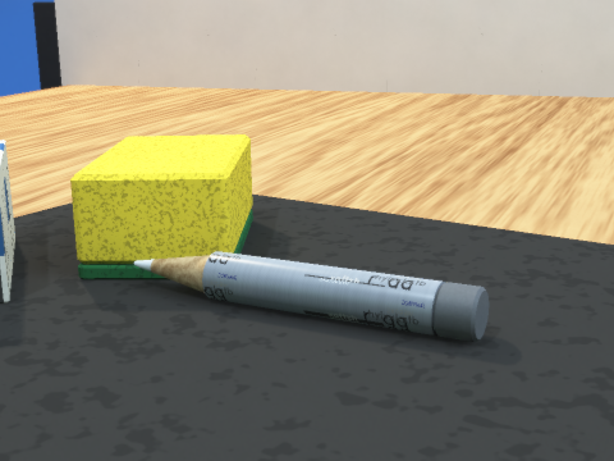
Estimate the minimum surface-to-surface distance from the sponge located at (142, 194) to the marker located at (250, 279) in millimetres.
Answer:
4 millimeters.
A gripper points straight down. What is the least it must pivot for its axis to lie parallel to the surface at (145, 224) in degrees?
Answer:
0°.
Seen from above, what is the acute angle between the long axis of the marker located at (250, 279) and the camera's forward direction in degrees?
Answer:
63°.
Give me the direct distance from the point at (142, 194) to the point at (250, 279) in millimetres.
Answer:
59 millimeters.
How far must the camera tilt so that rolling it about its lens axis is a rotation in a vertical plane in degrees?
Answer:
15°.
